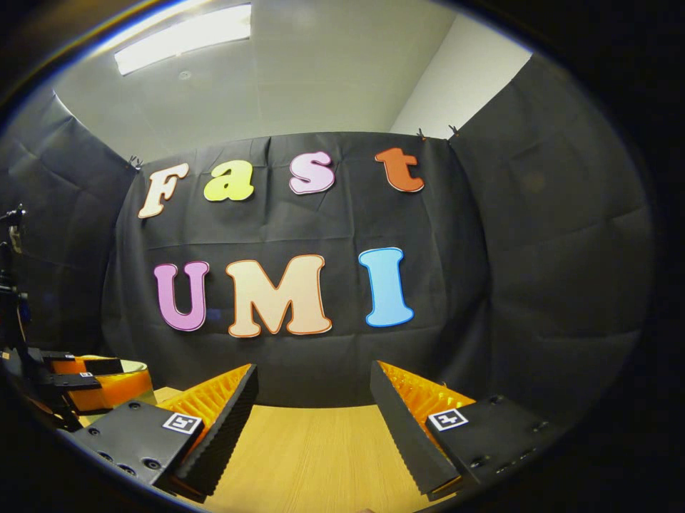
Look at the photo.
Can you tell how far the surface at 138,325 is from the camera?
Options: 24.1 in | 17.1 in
24.1 in
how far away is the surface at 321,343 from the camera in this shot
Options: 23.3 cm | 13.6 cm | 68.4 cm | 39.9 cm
68.4 cm
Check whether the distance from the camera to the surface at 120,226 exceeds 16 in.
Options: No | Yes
Yes
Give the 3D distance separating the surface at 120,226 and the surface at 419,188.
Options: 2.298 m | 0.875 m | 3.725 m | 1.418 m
1.418 m
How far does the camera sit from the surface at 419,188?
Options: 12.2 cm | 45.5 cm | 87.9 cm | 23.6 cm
87.9 cm
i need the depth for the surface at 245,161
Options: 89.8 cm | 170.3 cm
89.8 cm
